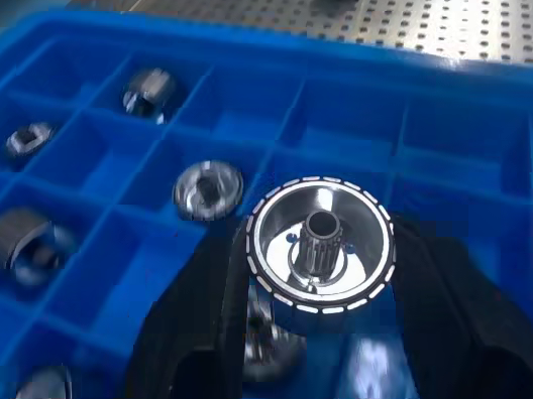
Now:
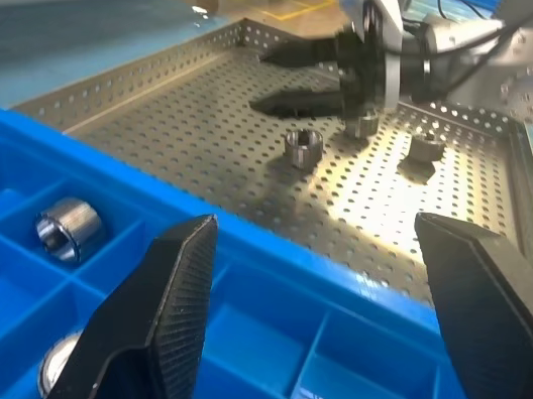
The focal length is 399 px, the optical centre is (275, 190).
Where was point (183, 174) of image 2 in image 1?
hidden
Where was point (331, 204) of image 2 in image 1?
[387, 22]
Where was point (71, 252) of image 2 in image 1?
[159, 117]
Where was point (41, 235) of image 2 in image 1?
[129, 108]
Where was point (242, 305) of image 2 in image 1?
[325, 123]
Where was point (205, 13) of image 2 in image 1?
out of view
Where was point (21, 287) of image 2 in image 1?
[130, 155]
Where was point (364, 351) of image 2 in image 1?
[453, 128]
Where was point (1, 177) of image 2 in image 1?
[75, 75]
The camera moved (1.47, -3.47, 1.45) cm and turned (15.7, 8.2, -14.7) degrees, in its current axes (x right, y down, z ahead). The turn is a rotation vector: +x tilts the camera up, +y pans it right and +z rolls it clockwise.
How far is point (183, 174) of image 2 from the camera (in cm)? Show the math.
In image 1: hidden, so can't triangulate
Depth by eye ~ 32.7 cm
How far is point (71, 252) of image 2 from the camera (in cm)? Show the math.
In image 1: (159, 117)
Lens distortion: small
With the camera's turn undone = (159, 117) rotated by (-15.7, -8.2, 14.7) degrees = (107, 190)
Disparity in y = 190 - 252 = -62 px
Pixels from centre = 190 - 190 = 0 px
Depth = (focal length * move down - pixels from centre * move ahead) / disparity = (399 * (-3.47) - 0 * 1.45) / (-62) = (-1384.53 - 0) / (-62) = -1384.53 / (-62) = 22.3 cm
